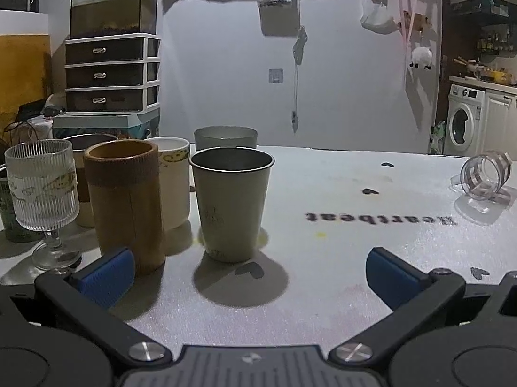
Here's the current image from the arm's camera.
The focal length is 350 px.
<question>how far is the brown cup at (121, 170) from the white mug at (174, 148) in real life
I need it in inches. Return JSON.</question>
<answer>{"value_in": 4.8}</answer>
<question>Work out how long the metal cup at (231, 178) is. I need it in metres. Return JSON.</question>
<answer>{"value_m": 0.117}</answer>
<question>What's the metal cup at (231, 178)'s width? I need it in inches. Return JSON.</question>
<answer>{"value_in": 2.5}</answer>
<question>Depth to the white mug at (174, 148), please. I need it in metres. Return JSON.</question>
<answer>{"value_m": 0.395}</answer>
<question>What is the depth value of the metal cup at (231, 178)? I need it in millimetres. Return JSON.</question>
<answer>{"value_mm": 301}</answer>
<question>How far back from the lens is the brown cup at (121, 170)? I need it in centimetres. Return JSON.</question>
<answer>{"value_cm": 27.6}</answer>
